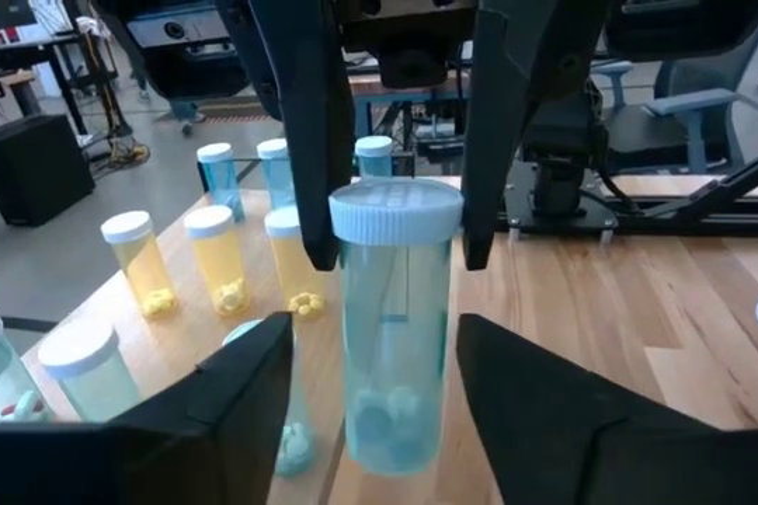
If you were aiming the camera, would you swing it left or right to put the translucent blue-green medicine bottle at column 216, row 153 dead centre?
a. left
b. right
a. left
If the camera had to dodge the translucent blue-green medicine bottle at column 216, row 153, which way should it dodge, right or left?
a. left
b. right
b. right
